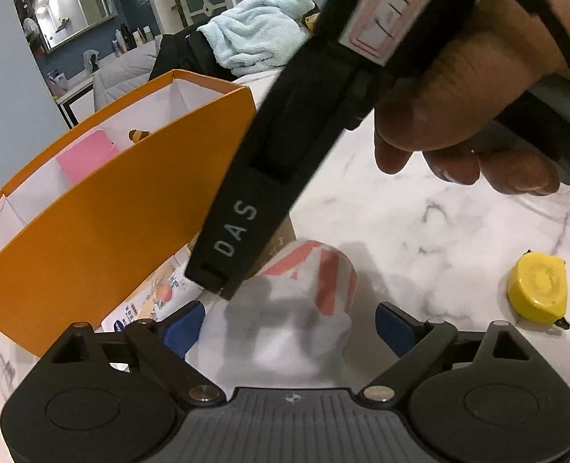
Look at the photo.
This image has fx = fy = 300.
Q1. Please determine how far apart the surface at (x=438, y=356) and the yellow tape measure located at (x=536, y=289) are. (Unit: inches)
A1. 5 inches

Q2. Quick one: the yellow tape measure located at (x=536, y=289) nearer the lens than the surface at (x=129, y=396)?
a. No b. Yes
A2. a.

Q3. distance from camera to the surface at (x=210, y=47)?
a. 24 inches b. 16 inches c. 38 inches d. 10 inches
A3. a.

